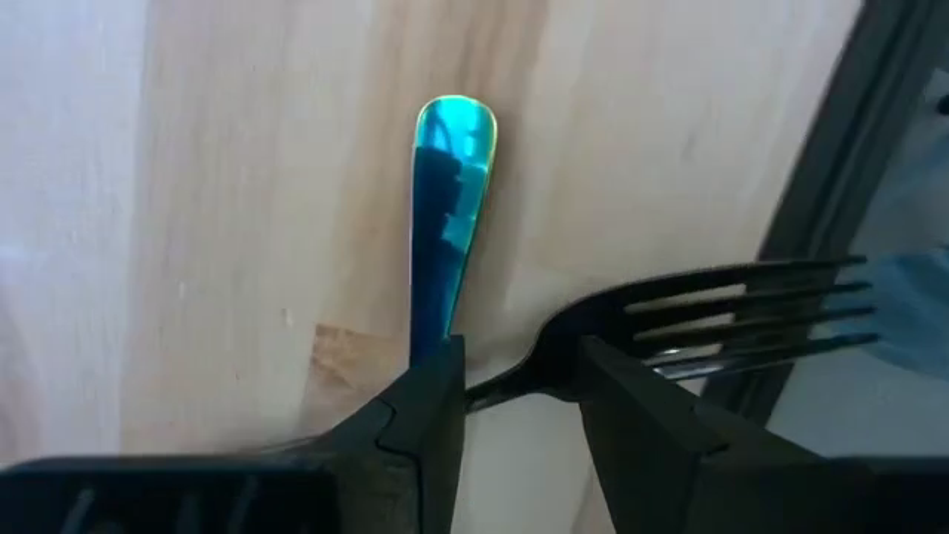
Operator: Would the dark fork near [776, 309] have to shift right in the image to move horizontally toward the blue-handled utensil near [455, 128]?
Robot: no
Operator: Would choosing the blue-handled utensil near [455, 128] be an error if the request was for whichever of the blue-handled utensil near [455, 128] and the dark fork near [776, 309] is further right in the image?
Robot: yes
